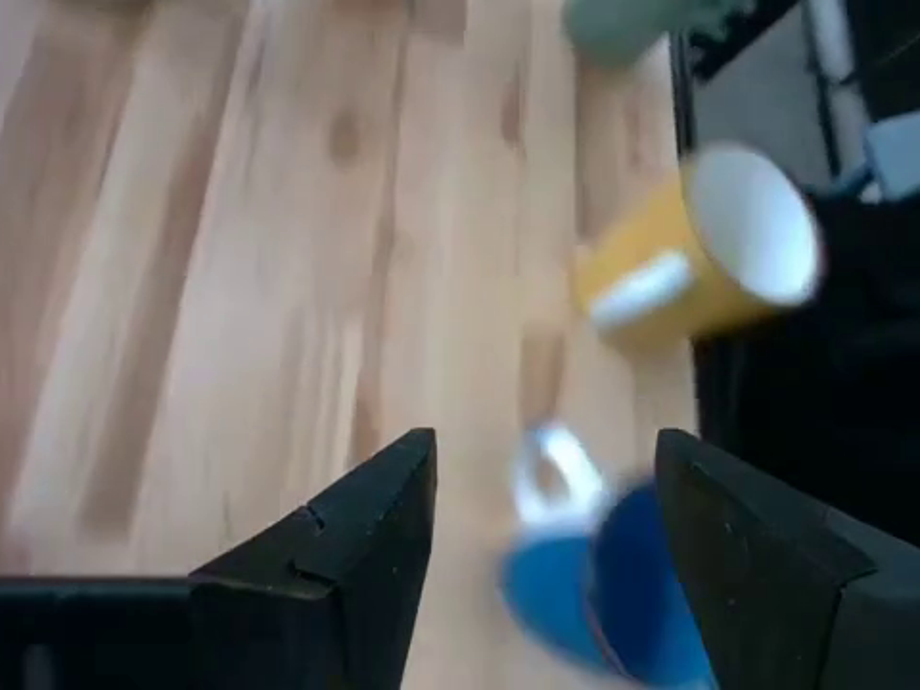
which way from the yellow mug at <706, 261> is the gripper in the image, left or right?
left
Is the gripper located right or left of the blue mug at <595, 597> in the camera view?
left
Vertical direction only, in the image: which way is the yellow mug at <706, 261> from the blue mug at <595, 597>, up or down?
up
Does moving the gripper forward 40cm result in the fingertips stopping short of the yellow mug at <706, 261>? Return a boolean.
false
